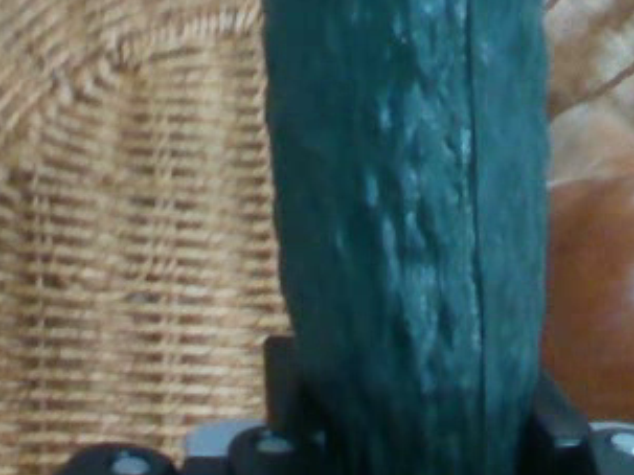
ok so the spot at 595,120 and the spot at 327,15, which one is further away from the camera in this shot the spot at 595,120
closest to cam between the spot at 444,44 and the spot at 120,356? the spot at 444,44
What's the length of the vector from the spot at 595,120 to the spot at 120,356? Roughly is fine. Spell it out. thirteen centimetres
Depth check: which is nearer the camera, the spot at 162,388 or the spot at 505,34? the spot at 505,34
